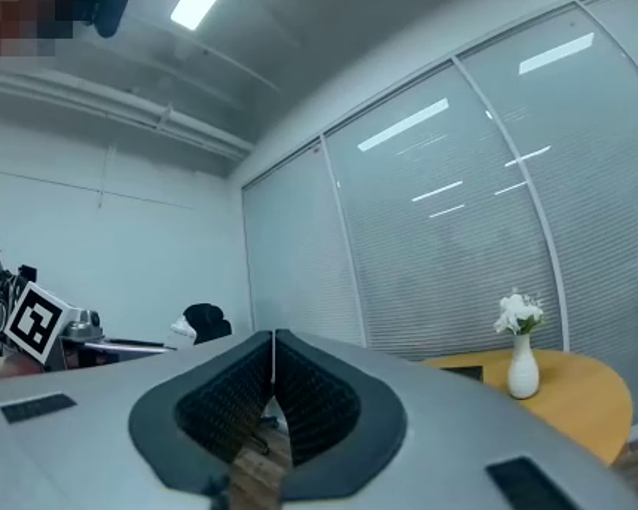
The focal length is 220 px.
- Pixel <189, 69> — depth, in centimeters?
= 161.7
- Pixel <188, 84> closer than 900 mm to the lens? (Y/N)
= N
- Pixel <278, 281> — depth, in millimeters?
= 1868
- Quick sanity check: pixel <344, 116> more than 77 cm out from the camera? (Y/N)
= Y
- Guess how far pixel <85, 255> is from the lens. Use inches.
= 44.9
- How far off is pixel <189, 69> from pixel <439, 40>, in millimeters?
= 2337
